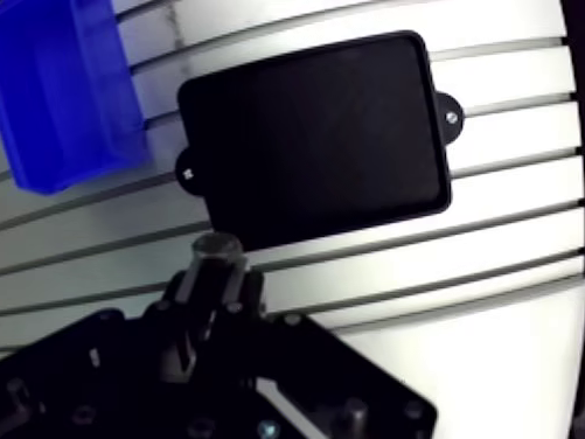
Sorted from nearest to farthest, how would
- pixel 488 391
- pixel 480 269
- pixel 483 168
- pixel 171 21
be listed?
1. pixel 171 21
2. pixel 483 168
3. pixel 480 269
4. pixel 488 391

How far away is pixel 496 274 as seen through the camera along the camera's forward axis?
1.273 feet

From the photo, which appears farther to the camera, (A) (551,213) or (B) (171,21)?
(A) (551,213)

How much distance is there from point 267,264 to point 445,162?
179mm

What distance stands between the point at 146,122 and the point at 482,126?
0.288 m

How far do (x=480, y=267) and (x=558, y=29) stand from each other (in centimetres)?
22.9

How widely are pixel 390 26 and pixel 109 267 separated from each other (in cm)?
33.9

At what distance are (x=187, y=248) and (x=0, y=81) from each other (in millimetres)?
226

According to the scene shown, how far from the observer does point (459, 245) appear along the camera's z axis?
0.380 metres

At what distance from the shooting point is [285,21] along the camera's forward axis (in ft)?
1.109

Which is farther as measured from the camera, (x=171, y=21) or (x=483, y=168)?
(x=483, y=168)

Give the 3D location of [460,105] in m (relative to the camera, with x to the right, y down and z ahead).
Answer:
(0.138, -0.094, 0.342)

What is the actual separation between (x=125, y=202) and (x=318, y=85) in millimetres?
201

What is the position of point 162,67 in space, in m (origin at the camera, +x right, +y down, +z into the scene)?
(-0.109, -0.129, 0.351)

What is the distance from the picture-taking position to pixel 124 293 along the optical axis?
1.392 feet

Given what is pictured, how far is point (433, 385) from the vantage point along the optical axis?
41.7 centimetres

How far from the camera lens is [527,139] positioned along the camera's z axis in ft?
1.131

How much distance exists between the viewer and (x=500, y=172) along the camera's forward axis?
0.357 meters

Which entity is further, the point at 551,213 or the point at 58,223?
the point at 58,223

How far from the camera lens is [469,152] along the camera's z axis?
1.160 ft

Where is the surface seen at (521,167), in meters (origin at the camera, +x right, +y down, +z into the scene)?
(0.200, -0.047, 0.354)

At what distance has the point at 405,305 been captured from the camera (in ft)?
1.324

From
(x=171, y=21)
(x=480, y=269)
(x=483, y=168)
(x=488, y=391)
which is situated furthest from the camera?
(x=488, y=391)
